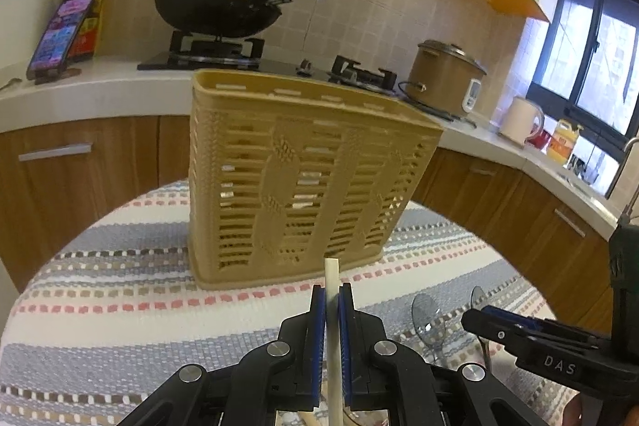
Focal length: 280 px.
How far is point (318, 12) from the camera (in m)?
0.769
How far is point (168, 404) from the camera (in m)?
0.053
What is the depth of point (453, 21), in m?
0.969
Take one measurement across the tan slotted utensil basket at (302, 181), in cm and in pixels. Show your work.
Physical size ≈ 16.1 cm
Edges: (311, 277), (317, 81)
Apparent size = √((317 - 311)² + (277 - 81)²) = 196 px
